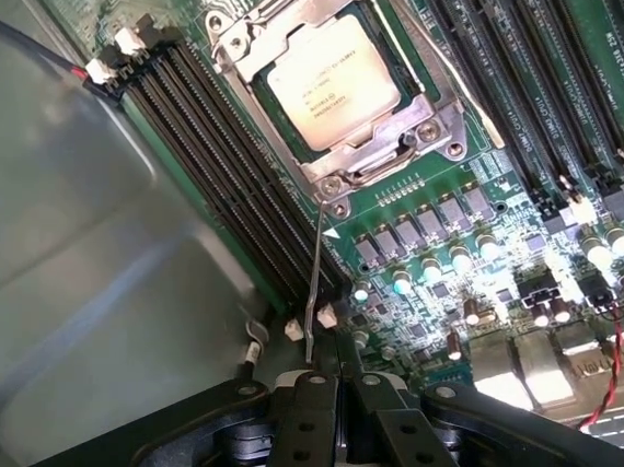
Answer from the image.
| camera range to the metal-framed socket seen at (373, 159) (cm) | 17.8 |
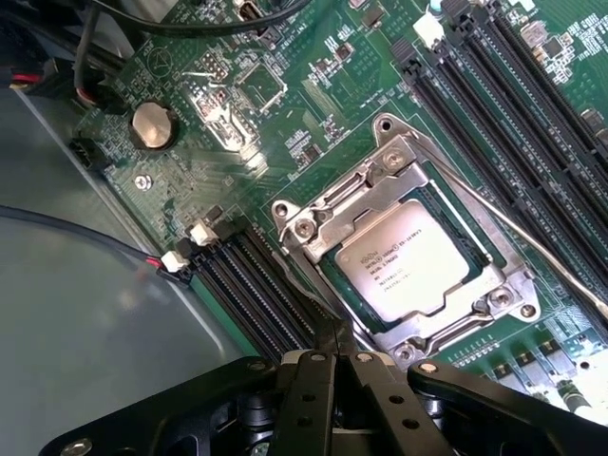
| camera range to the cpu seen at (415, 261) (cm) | 15.1 |
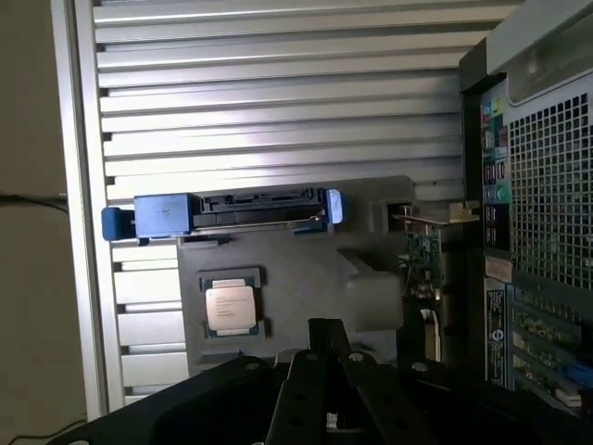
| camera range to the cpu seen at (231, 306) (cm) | 31.2 |
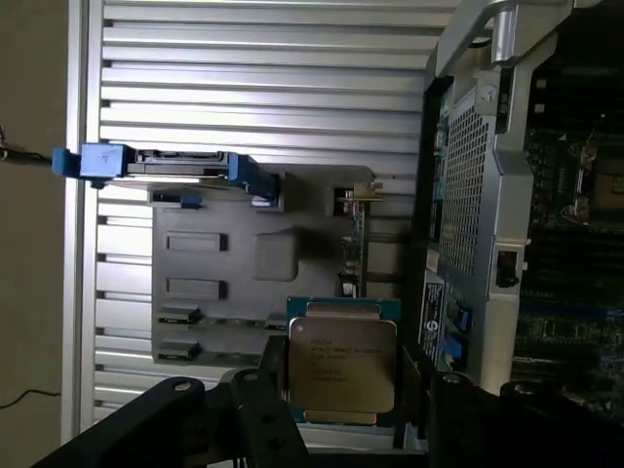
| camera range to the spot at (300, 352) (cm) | 13.6 |
